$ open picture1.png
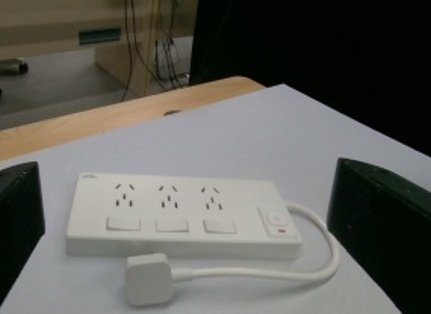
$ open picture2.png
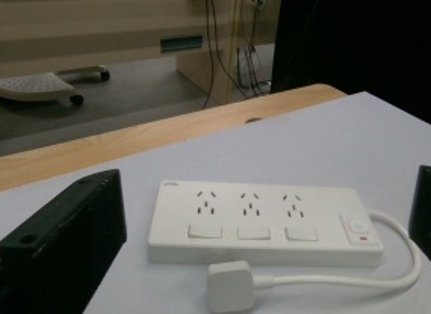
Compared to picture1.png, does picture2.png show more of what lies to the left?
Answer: yes
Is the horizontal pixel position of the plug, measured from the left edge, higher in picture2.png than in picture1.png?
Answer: yes
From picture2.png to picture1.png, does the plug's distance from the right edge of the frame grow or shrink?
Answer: grow
